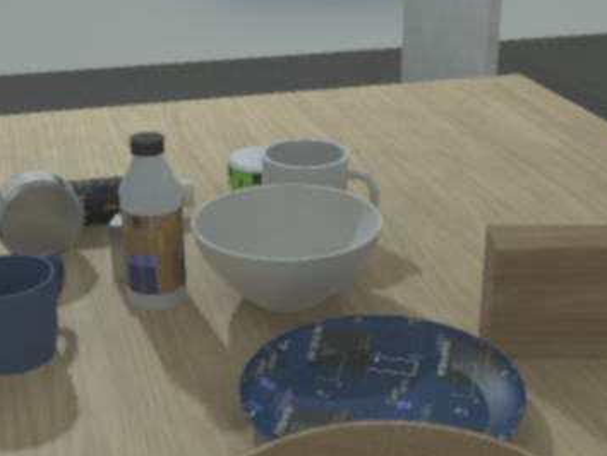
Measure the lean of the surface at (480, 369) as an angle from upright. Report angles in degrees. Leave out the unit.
61
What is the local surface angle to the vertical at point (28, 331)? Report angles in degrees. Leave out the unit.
4
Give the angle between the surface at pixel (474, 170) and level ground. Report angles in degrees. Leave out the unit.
0
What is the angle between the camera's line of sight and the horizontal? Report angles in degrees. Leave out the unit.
24
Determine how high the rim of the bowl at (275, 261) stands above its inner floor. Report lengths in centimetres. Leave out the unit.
7.3
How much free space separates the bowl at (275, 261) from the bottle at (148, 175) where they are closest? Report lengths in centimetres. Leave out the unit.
0.8
